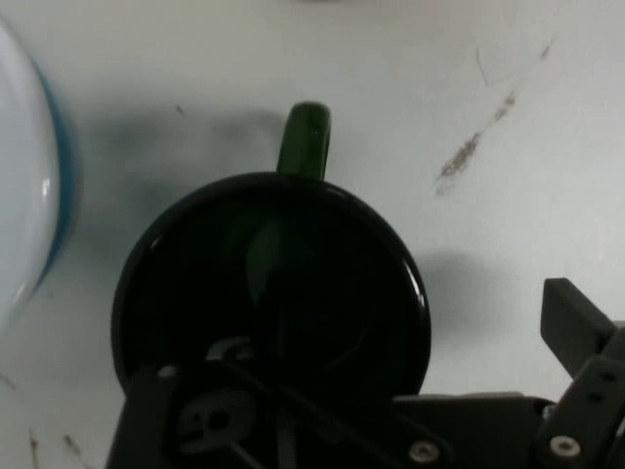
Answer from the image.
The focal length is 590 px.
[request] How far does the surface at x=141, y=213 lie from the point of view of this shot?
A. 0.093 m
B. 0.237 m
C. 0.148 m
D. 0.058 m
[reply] B. 0.237 m
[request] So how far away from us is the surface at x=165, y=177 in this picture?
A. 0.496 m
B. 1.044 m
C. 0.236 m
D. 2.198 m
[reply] C. 0.236 m
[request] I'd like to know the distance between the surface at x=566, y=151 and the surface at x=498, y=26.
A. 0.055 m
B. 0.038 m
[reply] A. 0.055 m
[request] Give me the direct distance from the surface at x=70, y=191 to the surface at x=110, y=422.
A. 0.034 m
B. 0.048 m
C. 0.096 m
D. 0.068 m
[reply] C. 0.096 m
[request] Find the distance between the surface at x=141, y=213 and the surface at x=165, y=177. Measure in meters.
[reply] 0.018 m
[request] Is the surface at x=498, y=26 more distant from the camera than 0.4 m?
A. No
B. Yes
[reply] A. No
